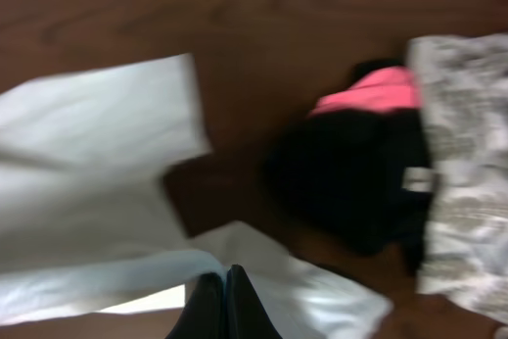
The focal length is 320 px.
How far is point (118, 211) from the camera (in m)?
0.369
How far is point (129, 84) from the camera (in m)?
0.426
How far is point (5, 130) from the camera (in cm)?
38.8
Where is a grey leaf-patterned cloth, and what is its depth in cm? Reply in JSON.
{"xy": [477, 72], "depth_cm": 34.3}
